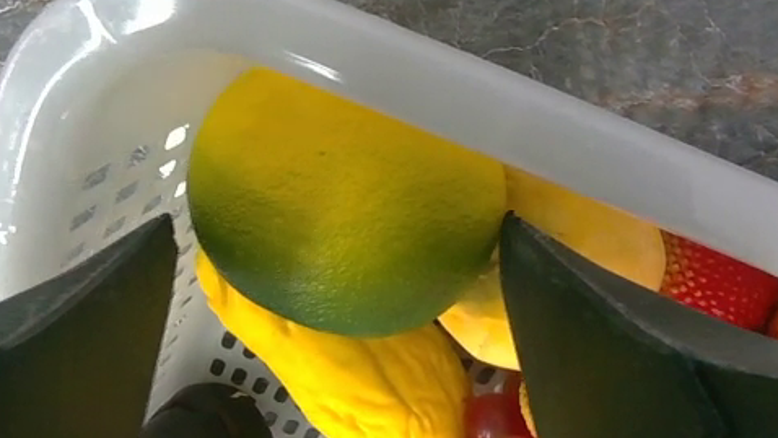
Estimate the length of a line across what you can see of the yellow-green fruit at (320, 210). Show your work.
Real span ≈ 6.7 cm
Edges: (191, 159), (478, 274)
Span in the image = √((478 - 191)² + (274 - 159)²) = 309 px
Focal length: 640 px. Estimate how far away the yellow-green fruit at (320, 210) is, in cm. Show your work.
Distance = focal length · real span / span in the image = 640 · 6.7 / 309 = 13.9 cm
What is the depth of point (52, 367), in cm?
8.5
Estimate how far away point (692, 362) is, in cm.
6.8
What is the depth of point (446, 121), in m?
0.094
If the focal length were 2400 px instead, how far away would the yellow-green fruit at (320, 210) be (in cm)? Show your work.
Distance = focal length · real span / span in the image = 2400 · 6.7 / 309 = 52.0 cm
